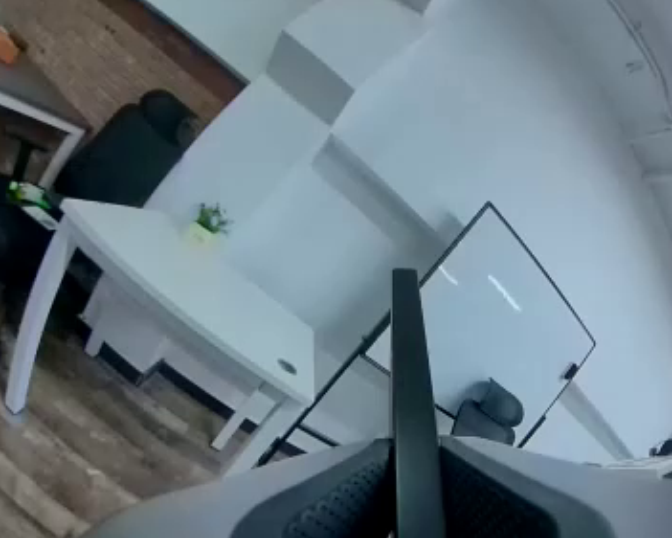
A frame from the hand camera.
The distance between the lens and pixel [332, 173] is 143 centimetres.
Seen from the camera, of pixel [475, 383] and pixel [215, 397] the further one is pixel [215, 397].
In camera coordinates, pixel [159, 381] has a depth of 138 centimetres.
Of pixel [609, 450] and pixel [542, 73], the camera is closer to pixel [542, 73].
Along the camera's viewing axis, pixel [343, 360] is 150 centimetres out.
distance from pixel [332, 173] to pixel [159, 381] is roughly 137 centimetres
